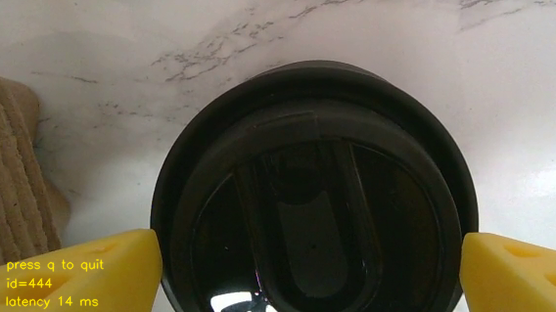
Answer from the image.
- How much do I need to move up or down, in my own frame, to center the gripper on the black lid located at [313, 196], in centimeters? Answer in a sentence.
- According to the wrist camera, the black lid located at [313, 196] sits relative to the claw's center line at 1.4 cm up.
